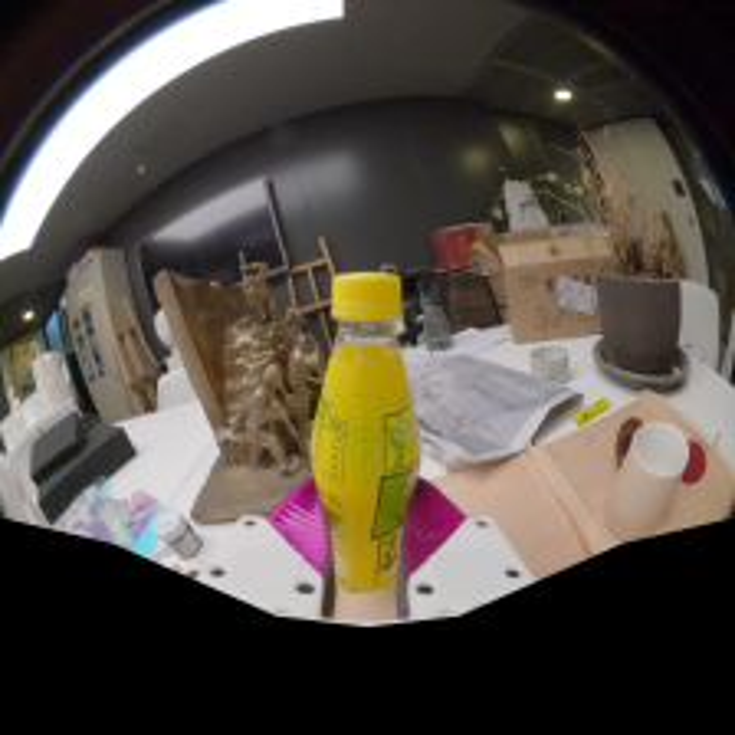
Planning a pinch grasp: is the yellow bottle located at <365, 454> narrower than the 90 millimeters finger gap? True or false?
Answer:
True
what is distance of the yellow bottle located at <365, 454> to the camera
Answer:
Roughly 10.5 centimeters
